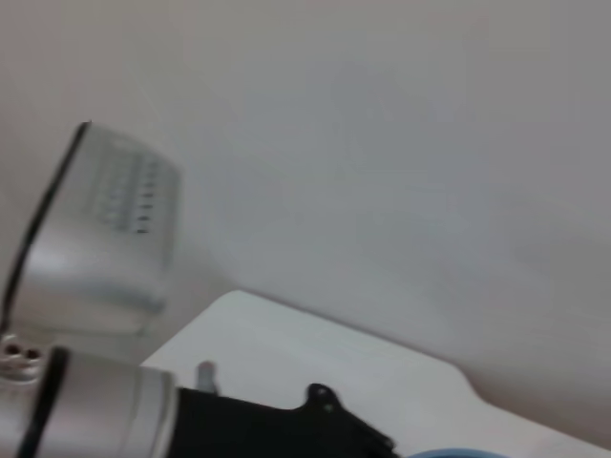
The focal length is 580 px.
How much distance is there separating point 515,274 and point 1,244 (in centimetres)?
86.2

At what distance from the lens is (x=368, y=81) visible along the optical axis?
13.68 inches

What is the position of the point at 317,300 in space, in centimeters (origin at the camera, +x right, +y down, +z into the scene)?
(0.5, 6.9, 57.0)

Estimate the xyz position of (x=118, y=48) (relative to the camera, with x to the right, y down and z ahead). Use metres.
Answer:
(-0.159, -0.151, 0.482)

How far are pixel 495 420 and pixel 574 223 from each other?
189mm

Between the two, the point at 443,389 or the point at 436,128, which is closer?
the point at 436,128

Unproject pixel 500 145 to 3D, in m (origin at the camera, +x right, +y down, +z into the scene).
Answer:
(0.104, -0.047, 0.320)

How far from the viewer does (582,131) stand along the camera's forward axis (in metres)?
0.291

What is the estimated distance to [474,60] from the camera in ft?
0.977

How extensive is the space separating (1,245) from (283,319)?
0.591 metres

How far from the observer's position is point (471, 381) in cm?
50.3

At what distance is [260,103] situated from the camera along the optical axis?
424 millimetres

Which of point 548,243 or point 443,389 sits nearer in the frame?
point 548,243

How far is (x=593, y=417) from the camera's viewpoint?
1.420 feet

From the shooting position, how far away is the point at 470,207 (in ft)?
1.202

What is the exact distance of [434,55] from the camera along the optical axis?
309 mm

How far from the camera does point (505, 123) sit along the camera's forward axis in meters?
0.309

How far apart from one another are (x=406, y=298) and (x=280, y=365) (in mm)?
155

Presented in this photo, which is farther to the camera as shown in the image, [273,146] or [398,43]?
[273,146]

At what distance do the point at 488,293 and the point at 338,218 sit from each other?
12.9 centimetres

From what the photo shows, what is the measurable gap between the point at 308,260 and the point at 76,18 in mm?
285
